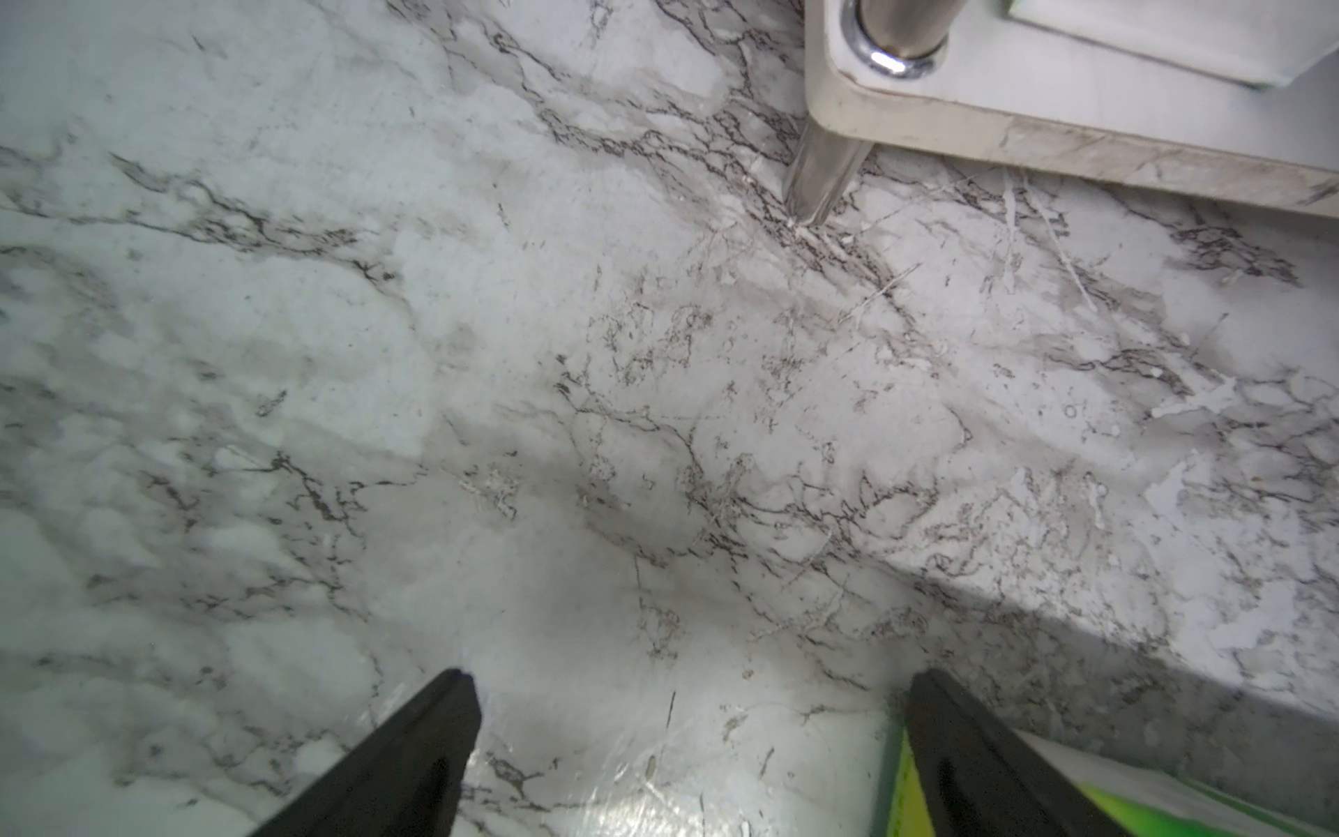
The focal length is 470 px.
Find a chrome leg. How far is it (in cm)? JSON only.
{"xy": [830, 155], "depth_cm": 15.4}
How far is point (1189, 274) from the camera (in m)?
0.206
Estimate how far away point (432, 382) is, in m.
0.156
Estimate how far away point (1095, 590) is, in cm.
17.4
